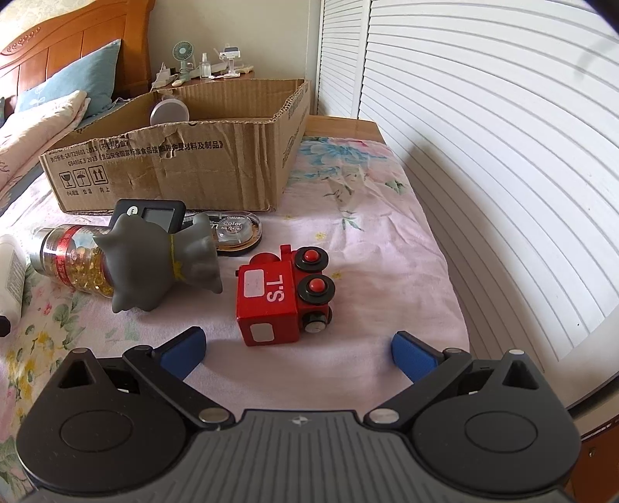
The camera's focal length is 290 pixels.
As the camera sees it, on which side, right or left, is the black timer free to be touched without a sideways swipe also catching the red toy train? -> left
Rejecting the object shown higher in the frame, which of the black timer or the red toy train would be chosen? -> the red toy train
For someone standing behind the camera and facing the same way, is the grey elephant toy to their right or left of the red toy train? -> left
